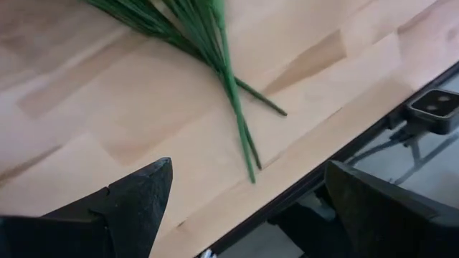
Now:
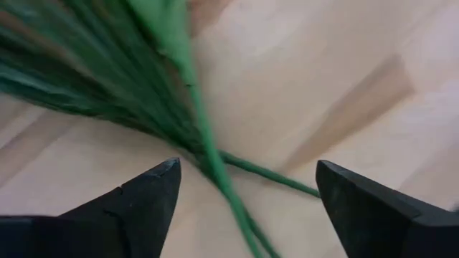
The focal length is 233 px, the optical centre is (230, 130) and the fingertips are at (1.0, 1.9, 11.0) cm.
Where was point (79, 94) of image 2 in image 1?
[160, 22]
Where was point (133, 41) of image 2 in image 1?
out of view
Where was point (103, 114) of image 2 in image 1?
[170, 37]
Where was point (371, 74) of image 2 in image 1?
[321, 41]
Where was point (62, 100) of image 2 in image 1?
[147, 25]
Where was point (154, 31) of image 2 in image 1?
out of view
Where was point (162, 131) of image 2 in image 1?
[205, 52]
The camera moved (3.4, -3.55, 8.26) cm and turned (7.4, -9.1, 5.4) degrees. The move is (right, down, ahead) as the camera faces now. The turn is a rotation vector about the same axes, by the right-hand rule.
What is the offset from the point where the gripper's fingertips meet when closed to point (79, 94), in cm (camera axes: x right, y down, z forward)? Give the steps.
Same point in image 1: (160, 22)
Lens distortion: small
Corrected for the turn = (160, 22) rotated by (-7.4, 9.1, -5.4) degrees = (193, 64)
Shift in x = 193 - 79 = 114 px
Pixels from centre = 193 - 230 = -37 px
Depth = (focal length · move right - pixels from centre · move ahead) / shift = (233 · 3.4 - (-37) · 8.26) / 114 = (792.2 - (-305.62)) / 114 = 1097.82 / 114 = 9.6 cm
Right of the camera = (x - centre x) · depth / focal length = (79 - 230) · 9.6 / 233 = -6.2 cm
Down from the camera = (y - centre y) · depth / focal length = (94 - 130) · 9.6 / 233 = -1.5 cm
From the fingertips = (right, down, depth) - fingertips = (-6.2, -1.5, 9.6) - (1.0, 1.9, 11.0) = (-7.2, -3.4, -1.4) cm
Would closing now pinch that exact spot? no
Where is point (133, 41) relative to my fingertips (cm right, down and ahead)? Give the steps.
Same point in image 1: out of view, so can't triangulate
Depth ≈ 10.0 cm
Right of the camera = (x - centre x) · depth / focal length = (133 - 230) · 10.0 / 233 = -4.2 cm
Down from the camera = (y - centre y) · depth / focal length = (41 - 130) · 10.0 / 233 = -3.8 cm
From the fingertips = (right, down, depth) - fingertips = (-4.2, -3.8, 10.0) - (1.0, 1.9, 11.0) = (-5.2, -5.7, -1.0) cm
Would closing now pinch that exact spot? no
